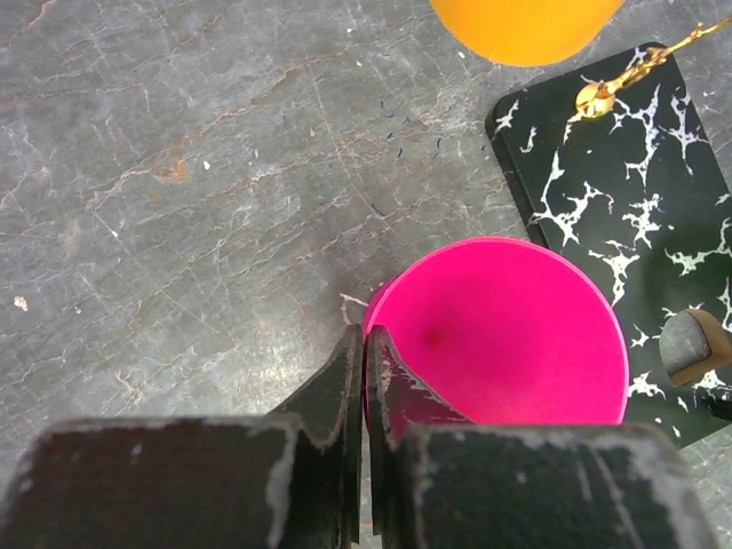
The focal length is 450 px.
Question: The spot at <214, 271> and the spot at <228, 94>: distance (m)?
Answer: 0.118 meters

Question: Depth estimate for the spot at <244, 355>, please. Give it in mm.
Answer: 289 millimeters

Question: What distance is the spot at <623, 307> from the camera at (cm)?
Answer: 29.5 centimeters

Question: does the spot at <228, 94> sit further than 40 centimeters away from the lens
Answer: no

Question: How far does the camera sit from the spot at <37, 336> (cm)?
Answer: 27.8 centimeters

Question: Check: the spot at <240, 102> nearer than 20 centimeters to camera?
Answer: no

